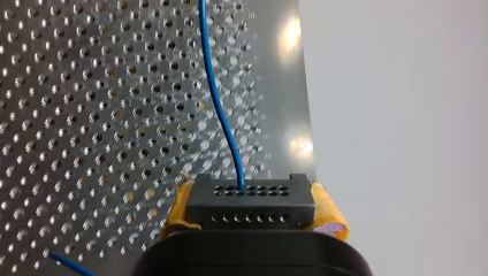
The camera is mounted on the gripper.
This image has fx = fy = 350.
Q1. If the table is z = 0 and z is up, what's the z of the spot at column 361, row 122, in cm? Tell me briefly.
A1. Its height is 0.0 cm.

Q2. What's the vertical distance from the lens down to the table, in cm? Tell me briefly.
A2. The camera is at 35.9 cm.

